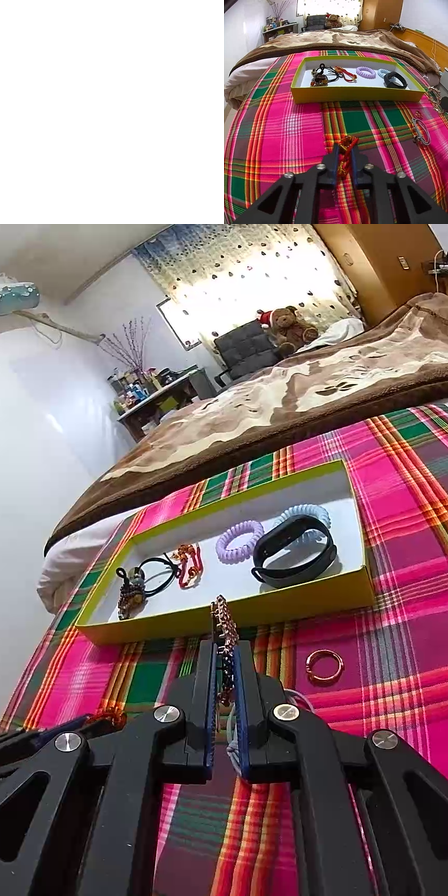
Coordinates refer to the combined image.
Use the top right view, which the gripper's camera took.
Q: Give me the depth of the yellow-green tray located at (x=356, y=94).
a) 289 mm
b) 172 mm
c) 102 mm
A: b
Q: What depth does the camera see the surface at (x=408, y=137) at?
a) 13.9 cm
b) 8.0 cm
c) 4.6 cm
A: a
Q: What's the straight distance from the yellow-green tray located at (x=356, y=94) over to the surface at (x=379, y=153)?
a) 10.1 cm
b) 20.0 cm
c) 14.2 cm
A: a
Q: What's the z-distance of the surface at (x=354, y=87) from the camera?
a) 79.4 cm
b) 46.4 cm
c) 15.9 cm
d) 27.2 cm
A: c
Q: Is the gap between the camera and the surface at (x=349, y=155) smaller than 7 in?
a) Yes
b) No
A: a
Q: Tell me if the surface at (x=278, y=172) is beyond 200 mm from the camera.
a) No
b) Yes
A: a
